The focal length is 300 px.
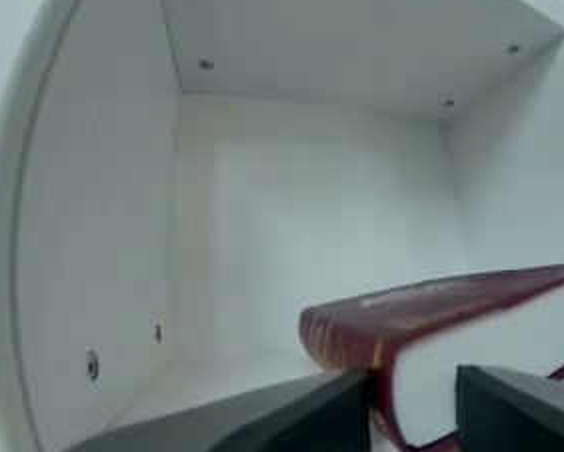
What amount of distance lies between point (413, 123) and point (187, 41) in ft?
1.03

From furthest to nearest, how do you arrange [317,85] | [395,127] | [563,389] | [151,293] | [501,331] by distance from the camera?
1. [395,127]
2. [317,85]
3. [151,293]
4. [501,331]
5. [563,389]

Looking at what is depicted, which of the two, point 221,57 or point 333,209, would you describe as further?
point 333,209

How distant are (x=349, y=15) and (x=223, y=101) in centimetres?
19.0

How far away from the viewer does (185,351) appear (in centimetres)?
32.6

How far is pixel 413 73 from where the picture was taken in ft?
1.02

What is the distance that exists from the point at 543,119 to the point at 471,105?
0.445 ft

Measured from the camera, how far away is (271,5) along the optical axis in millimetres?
241

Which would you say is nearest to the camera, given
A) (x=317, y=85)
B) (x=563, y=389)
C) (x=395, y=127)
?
(x=563, y=389)

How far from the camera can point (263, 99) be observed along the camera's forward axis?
15.06 inches

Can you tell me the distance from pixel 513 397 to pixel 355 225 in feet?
1.04

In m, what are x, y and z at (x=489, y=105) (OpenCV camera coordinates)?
(0.261, -0.167, 0.315)

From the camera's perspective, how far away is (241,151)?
369 mm

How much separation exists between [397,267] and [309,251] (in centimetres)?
11.5

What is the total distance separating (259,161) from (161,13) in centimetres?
18.4

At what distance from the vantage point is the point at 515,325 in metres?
0.09

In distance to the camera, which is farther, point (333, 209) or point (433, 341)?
point (333, 209)

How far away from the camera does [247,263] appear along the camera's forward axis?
34.8 centimetres

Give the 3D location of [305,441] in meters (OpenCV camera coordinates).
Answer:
(0.002, 0.053, 0.068)

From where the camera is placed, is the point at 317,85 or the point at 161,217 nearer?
the point at 161,217

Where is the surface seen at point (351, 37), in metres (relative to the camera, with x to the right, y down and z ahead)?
(0.056, -0.189, 0.269)

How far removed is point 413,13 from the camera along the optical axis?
0.732ft

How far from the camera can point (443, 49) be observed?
261 millimetres
